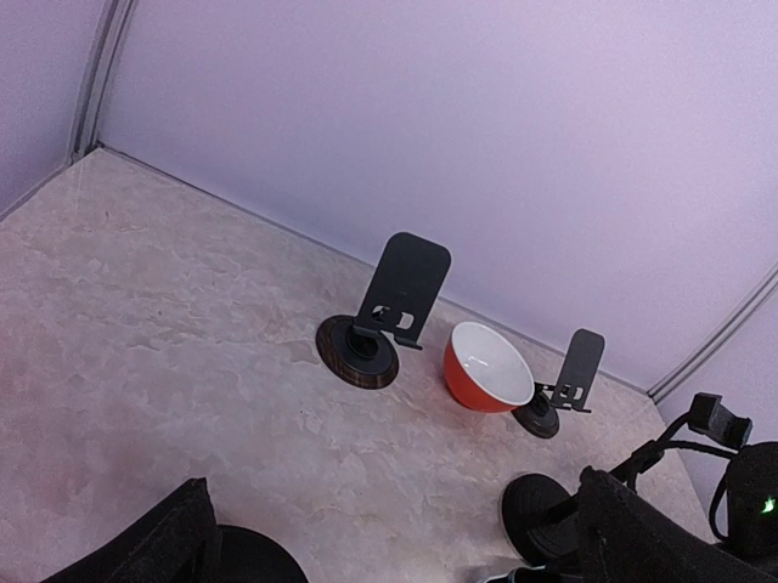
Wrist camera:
- Estimate how much forward motion is left before the fingertips draw even with the orange bowl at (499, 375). Report lengths in inches. Round it.
- It's 13 inches.
- quick check: the orange bowl left or right of the tool tip
- Should be right.
- How far are you from the small black stand at (355, 349)? Measure from the fingertips. Report lengths in inches. Round it.
- Something like 13 inches.
